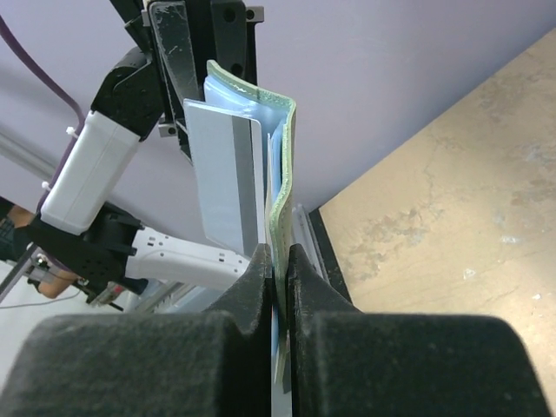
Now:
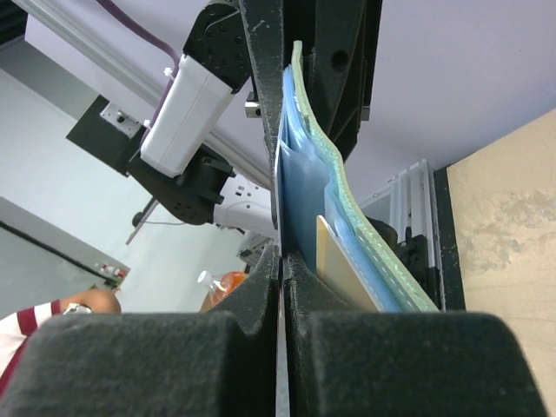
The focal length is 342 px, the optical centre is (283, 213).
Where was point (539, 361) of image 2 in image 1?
hidden
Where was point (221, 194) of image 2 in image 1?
[133, 246]
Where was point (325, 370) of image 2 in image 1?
on the gripper
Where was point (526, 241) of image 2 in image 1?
[387, 252]
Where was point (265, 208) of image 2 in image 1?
[178, 254]
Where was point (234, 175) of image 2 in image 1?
[142, 228]
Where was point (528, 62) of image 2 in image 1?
[361, 127]
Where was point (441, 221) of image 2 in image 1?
[323, 251]
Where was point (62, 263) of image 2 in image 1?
out of view
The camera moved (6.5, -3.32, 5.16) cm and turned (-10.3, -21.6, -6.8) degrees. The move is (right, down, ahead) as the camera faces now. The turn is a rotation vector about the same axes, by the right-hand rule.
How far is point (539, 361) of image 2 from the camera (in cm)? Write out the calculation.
In image 1: hidden, so can't triangulate
Depth by eye ~ 35.6 cm
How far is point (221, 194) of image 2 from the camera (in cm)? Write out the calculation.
In image 1: (133, 246)
Lens distortion: small
Corrected for the turn = (133, 246) rotated by (10.3, 21.6, 6.8) degrees = (271, 174)
Shift in x = 271 - 221 = 50 px
Pixels from centre = 271 - 283 = -12 px
Depth = (focal length * move right - pixels from centre * move ahead) / shift = (342 * 6.5 - (-12) * 5.16) / 50 = (2223 - (-61.92)) / 50 = 2284.92 / 50 = 45.7 cm
